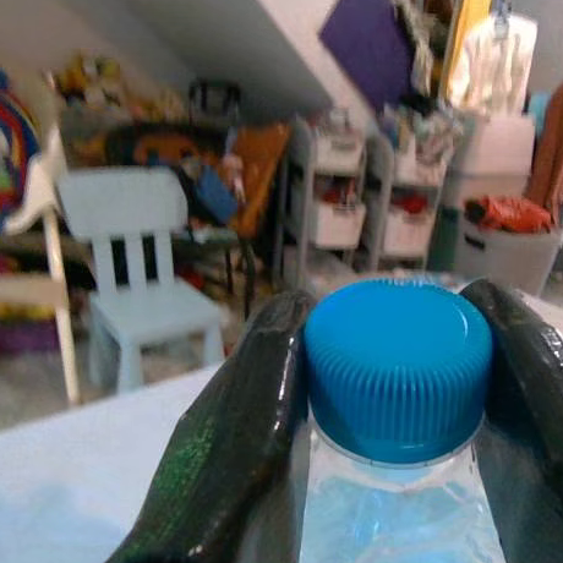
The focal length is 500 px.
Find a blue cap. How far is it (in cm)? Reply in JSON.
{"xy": [399, 350], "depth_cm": 7.4}
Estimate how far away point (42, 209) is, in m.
1.23
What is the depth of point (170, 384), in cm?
39.3
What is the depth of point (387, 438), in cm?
7.3
